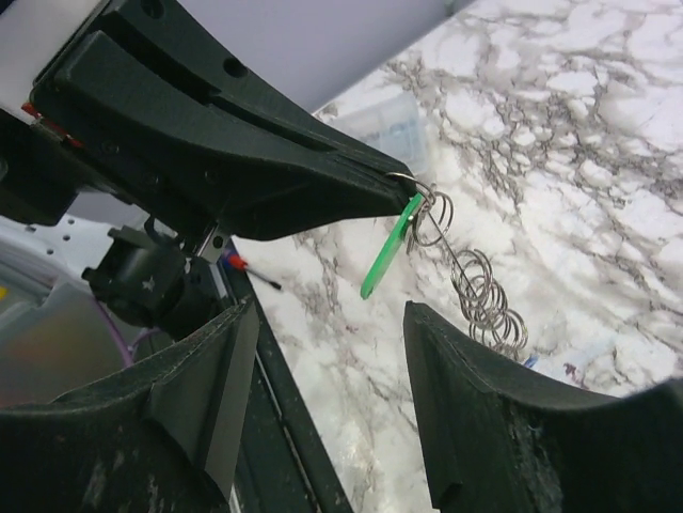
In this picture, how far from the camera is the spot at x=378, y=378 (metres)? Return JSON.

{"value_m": 0.389}

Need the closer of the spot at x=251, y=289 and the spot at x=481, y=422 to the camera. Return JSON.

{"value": "spot at x=481, y=422"}

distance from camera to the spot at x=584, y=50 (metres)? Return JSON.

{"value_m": 0.512}

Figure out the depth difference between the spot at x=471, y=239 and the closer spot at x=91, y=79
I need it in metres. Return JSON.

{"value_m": 0.300}

